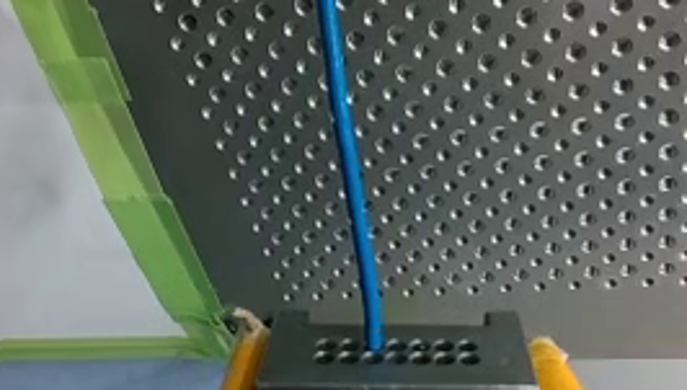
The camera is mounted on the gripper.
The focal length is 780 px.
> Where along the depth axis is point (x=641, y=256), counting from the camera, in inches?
16.7in
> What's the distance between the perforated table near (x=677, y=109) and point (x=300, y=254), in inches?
9.0in
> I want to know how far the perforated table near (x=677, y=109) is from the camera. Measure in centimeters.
36.2cm
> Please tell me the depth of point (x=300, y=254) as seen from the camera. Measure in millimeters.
474mm
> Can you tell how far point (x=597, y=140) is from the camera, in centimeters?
38.5cm
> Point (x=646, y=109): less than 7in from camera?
no
